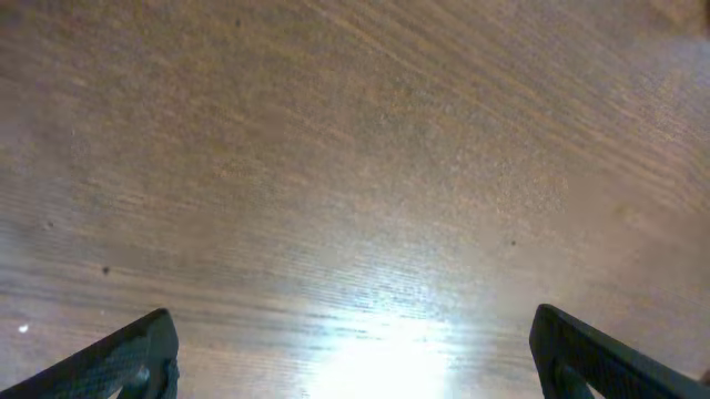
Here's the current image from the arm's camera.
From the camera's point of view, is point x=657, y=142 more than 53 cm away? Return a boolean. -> False
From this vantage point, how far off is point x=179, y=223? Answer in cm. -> Roughly 17.3 cm from the viewpoint.
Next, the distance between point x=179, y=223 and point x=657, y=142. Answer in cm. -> That's roughly 32.2 cm.
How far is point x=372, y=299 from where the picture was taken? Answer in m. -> Roughly 0.218 m.
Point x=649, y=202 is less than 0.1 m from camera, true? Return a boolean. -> False
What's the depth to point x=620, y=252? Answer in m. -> Maybe 0.277 m.
